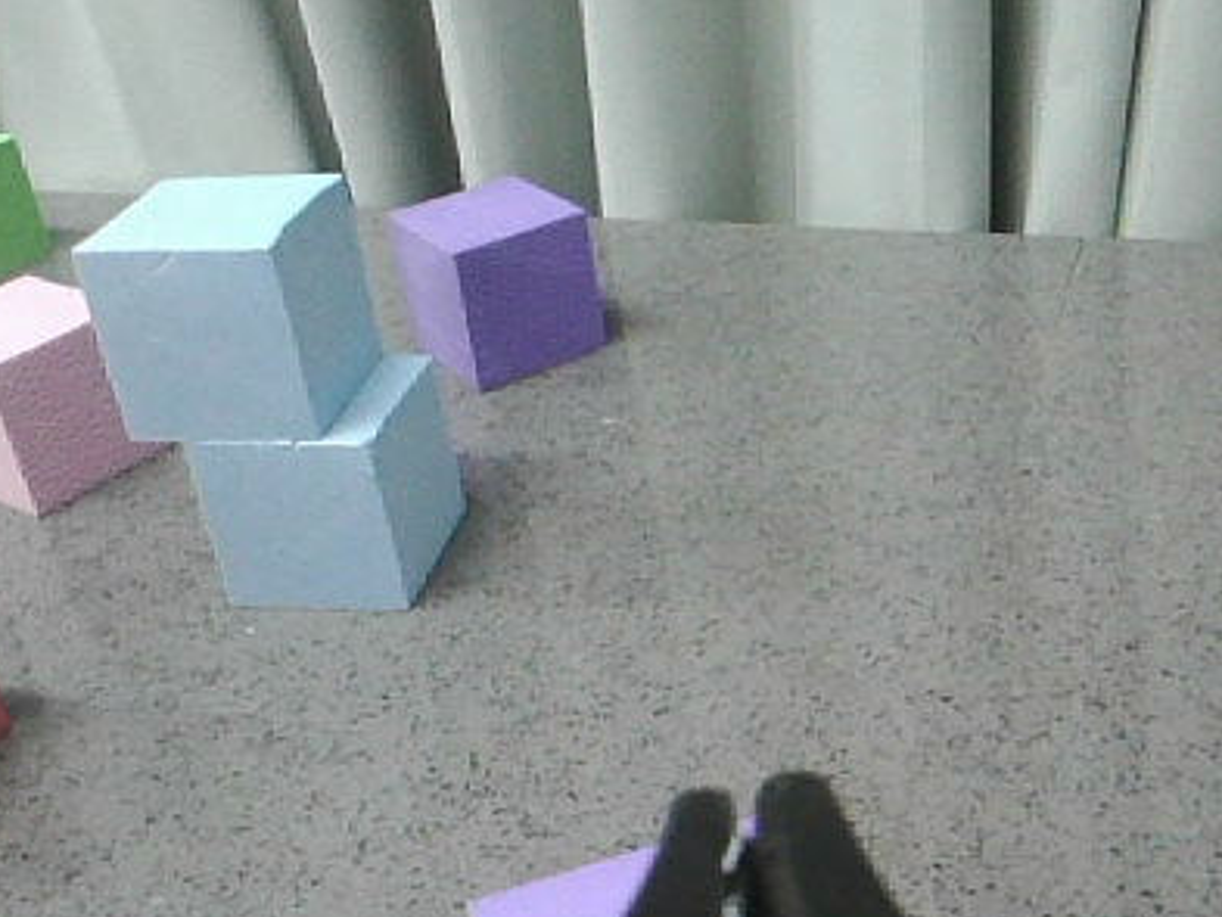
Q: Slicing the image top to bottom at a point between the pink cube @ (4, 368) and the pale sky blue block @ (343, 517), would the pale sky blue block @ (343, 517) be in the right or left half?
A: Right
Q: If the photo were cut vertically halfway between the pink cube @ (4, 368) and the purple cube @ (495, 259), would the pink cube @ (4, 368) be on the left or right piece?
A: Left
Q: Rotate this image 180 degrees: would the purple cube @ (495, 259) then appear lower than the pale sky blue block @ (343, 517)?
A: Yes
